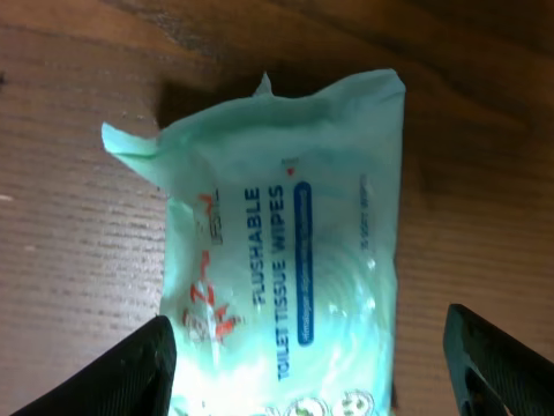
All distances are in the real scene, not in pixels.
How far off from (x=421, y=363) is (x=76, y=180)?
13.8cm

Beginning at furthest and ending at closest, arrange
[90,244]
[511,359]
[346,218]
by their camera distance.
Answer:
[90,244] → [346,218] → [511,359]

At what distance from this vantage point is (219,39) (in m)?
0.11

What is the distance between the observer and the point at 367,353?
111 mm

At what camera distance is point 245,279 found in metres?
0.10

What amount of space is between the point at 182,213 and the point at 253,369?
4.8 cm

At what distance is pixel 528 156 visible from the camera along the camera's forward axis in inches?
4.78

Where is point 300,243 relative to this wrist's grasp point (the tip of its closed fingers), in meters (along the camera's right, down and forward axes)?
(0.001, -0.025, 0.005)

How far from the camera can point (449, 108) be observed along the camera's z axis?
4.61 inches

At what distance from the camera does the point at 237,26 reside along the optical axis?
4.35 inches

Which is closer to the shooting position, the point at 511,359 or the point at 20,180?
the point at 511,359

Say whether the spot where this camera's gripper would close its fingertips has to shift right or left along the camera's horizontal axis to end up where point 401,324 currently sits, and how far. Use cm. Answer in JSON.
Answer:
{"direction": "right", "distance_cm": 4.0}

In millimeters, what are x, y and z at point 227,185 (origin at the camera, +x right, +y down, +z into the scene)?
(-12, -6, 97)

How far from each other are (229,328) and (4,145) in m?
0.09

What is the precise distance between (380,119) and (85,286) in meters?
0.11

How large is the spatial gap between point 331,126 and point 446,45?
0.05m

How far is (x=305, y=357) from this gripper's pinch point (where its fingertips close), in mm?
15

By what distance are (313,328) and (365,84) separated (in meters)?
0.07

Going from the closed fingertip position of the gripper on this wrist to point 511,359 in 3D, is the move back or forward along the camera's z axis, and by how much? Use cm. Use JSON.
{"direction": "back", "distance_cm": 2.8}

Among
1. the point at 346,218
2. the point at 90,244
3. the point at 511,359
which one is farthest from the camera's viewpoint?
the point at 90,244

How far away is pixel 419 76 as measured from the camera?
11.5 cm

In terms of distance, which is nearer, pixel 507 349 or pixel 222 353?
pixel 507 349

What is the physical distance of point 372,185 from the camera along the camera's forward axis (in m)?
0.10

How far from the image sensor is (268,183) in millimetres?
96

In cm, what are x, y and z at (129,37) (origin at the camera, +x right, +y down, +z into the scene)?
(-4.3, -5.0, 11.1)

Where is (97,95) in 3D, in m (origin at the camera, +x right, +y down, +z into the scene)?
(-0.053, -0.034, 0.115)

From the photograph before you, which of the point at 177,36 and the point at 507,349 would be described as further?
the point at 177,36
